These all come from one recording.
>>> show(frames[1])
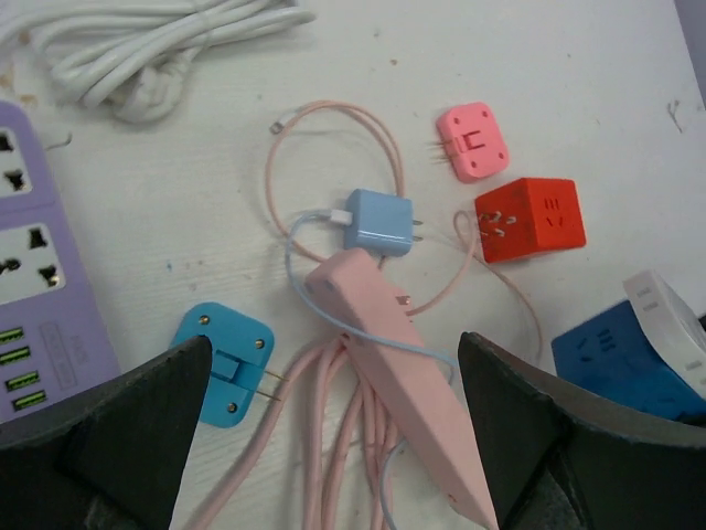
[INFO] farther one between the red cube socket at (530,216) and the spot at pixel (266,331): the red cube socket at (530,216)
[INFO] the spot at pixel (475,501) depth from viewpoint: 26.2 cm
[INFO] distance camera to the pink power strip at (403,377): 24.3 cm
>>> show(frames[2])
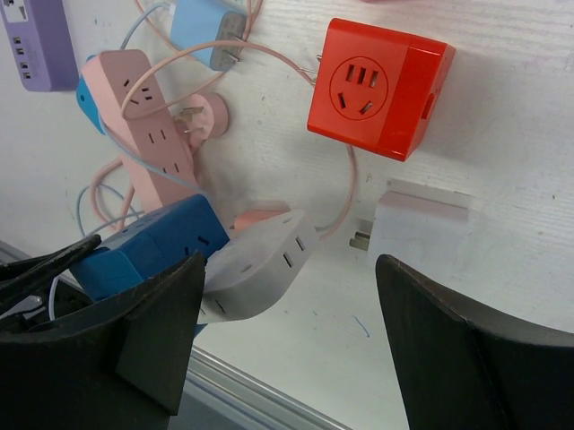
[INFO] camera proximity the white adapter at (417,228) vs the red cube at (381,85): the red cube
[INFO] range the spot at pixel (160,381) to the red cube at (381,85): 15.7 cm
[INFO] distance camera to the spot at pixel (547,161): 20.2 cm
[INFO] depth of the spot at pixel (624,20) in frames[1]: 55.2 cm
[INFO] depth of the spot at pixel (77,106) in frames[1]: 24.8 cm
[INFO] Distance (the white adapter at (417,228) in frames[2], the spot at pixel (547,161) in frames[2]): 8.2 cm
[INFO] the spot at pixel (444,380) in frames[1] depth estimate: 25.5 cm
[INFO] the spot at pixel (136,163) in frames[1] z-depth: 25.8 cm
